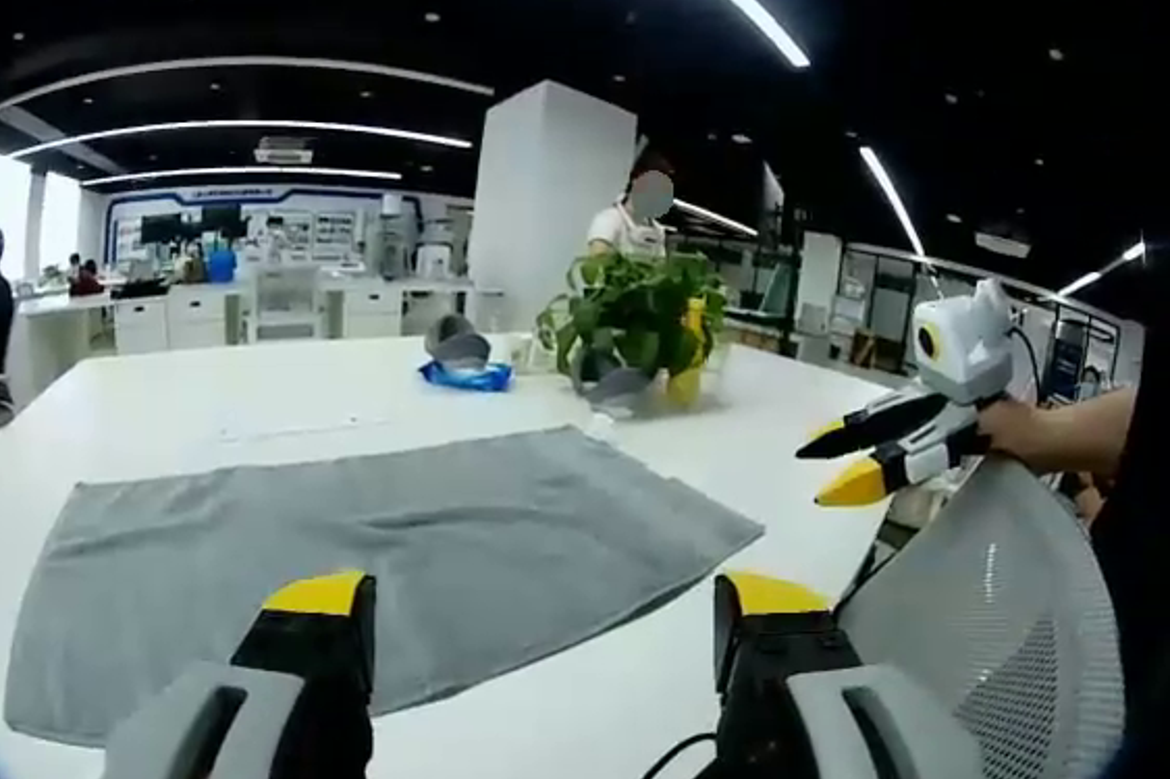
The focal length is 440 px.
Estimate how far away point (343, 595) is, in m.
0.081
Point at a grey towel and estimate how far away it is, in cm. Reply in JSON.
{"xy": [510, 547], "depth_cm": 36.1}
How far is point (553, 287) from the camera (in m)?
3.624
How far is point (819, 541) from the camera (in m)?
0.395
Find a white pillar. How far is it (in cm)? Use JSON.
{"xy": [557, 148], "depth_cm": 337.6}
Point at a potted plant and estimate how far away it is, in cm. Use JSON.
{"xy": [622, 314], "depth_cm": 80.7}
